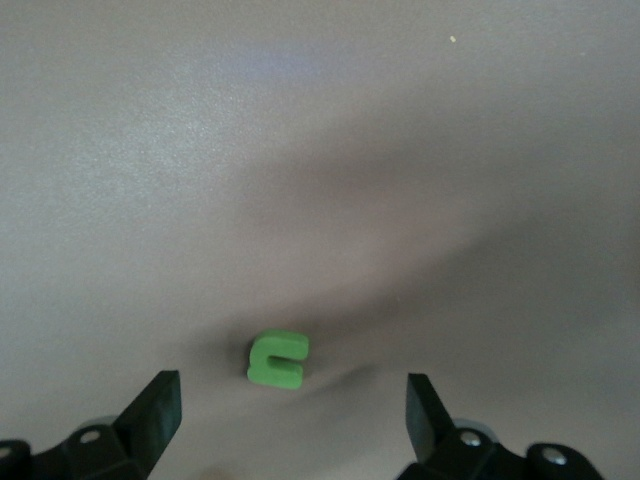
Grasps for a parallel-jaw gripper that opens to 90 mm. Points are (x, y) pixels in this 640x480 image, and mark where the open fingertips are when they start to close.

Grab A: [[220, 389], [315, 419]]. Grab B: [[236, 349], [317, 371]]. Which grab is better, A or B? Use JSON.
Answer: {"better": "B", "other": "misses"}

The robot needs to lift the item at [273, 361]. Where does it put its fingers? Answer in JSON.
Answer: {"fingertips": [[227, 343], [329, 364]]}

